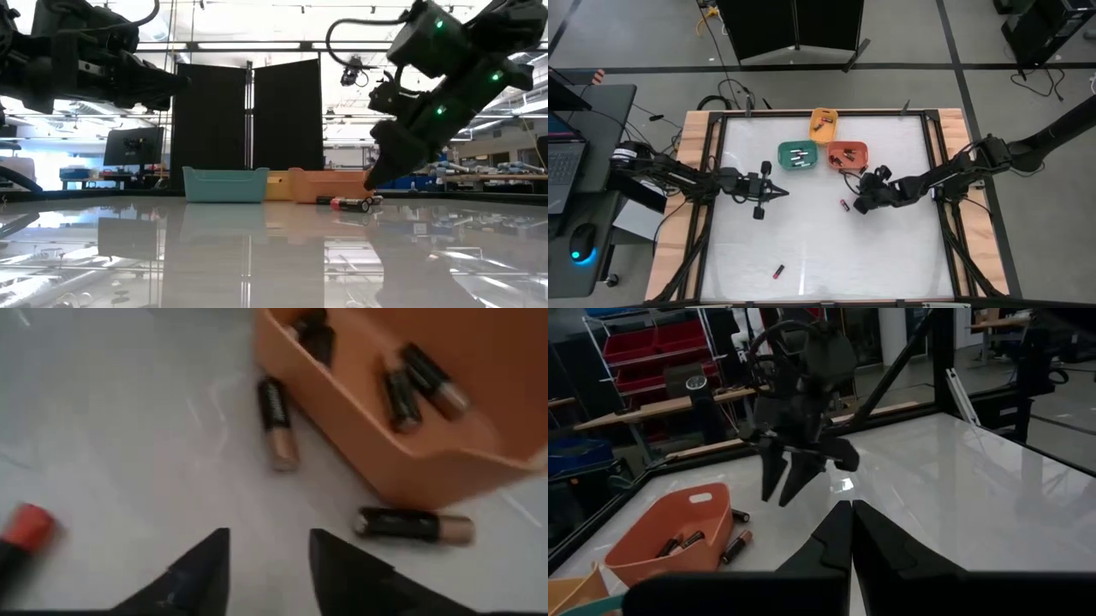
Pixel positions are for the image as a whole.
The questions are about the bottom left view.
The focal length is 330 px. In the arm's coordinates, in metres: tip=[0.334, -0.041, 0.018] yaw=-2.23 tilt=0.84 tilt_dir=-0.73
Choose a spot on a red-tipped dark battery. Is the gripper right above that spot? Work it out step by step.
Red-tipped dark battery: pixel (2, 554)
Where the gripper would land: (255, 564)
Error right in the picture ~ -0.094 m
Error up in the picture ~ -0.002 m
Picture right, in the arm's axes = (cos(yaw), sin(yaw)) = (cos(-2.23), sin(-2.23)) = (-0.612, -0.790)
Picture up, in the arm's axes = (-sin(yaw), cos(yaw)) = (0.790, -0.612)
Move = error right * picture right + error up * picture up = -0.094 * (-0.612, -0.790) + (-0.002) * (0.790, -0.612) = (0.056, 0.075) m
New position = tip + move = (0.334, -0.041) + (0.056, 0.075) = (0.390, 0.034) m
Distance to move = sqrt(0.056**2 + 0.075**2) = 0.094 m
Lined up (within 0.02 m)? 0.094 >= 0.02, so no
